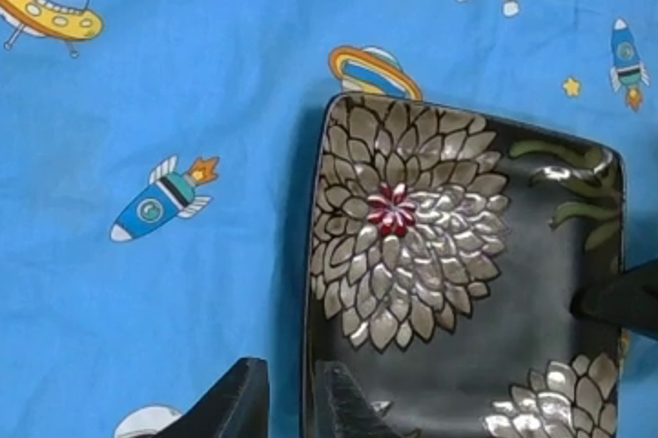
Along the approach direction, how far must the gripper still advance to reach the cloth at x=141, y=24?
21 cm
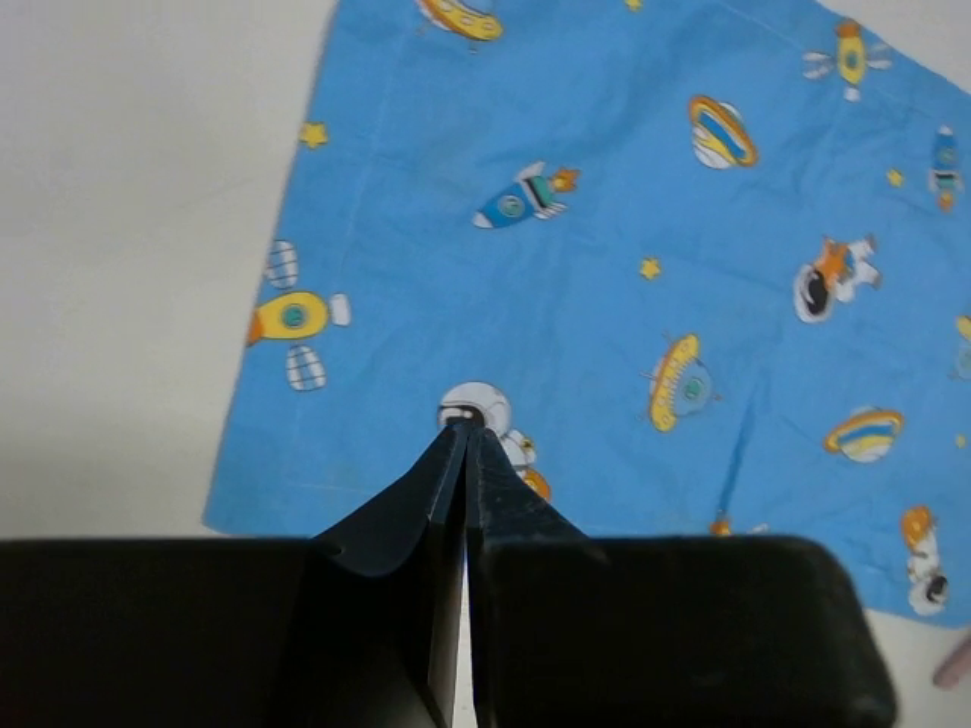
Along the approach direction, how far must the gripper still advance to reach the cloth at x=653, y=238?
18 cm
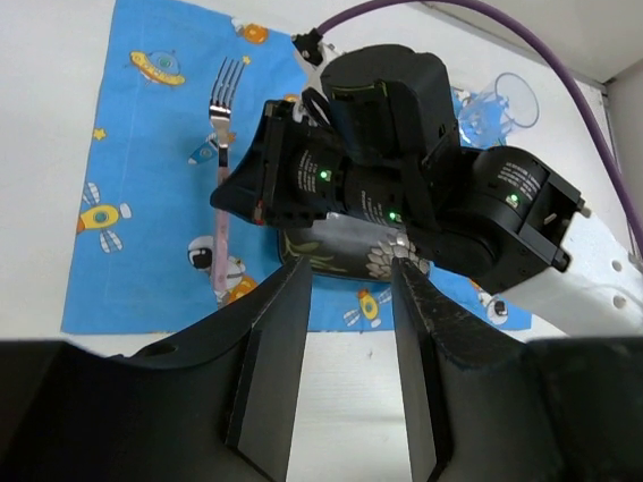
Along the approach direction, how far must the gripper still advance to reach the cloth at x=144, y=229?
17 cm
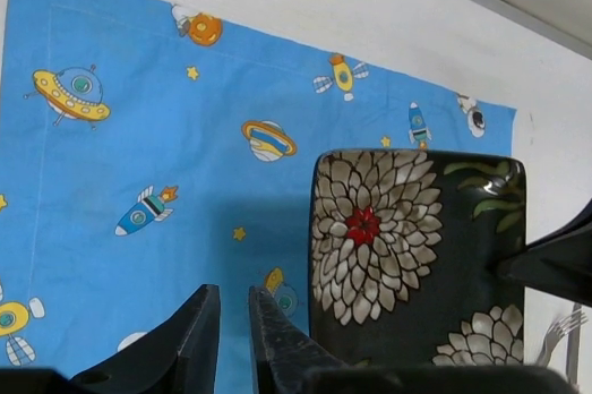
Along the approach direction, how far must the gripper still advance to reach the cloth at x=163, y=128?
21 cm
